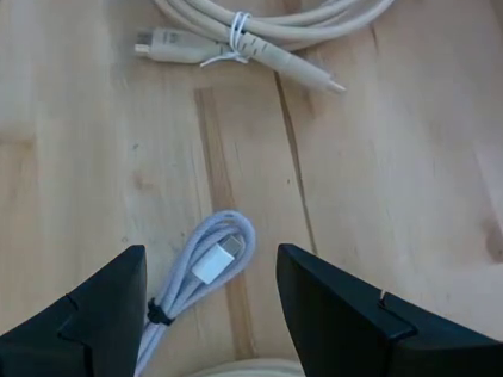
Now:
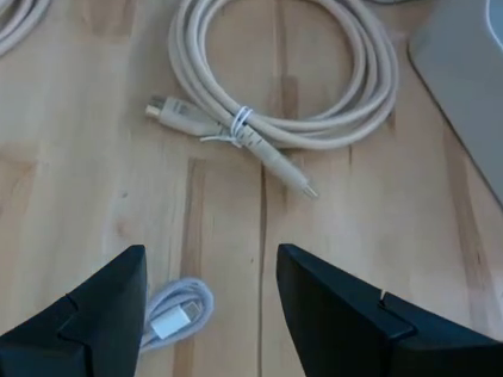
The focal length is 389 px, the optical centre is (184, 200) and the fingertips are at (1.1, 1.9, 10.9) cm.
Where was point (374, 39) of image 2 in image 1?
out of view
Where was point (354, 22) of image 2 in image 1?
out of view
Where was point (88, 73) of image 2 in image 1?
[66, 28]
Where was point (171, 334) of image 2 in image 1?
[216, 277]
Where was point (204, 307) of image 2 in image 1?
[245, 238]
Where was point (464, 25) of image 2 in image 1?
out of view
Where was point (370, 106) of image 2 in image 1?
out of view
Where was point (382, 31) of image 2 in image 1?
out of view
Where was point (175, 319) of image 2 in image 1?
[217, 259]
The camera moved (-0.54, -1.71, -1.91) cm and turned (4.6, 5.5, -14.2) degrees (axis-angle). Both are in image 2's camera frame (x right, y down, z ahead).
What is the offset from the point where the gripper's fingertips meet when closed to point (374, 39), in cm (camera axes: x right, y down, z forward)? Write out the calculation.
Same point in image 1: out of view, so can't triangulate
Depth: about 24.7 cm
Right of the camera: about 12.2 cm
Down from the camera: about -10.3 cm
Offset = (right, down, depth) - fingertips = (12.2, -10.3, 24.7) - (1.1, 1.9, 10.9) = (11.1, -12.2, 13.8) cm
Is that point where the fingertips would close? no
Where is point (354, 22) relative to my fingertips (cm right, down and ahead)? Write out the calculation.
Same point in image 1: out of view, so can't triangulate
Depth: about 25.3 cm
Right of the camera: about 11.2 cm
Down from the camera: about -11.8 cm
Offset = (right, down, depth) - fingertips = (11.2, -11.8, 25.3) - (1.1, 1.9, 10.9) = (10.1, -13.7, 14.4) cm
Is that point where the fingertips would close? no
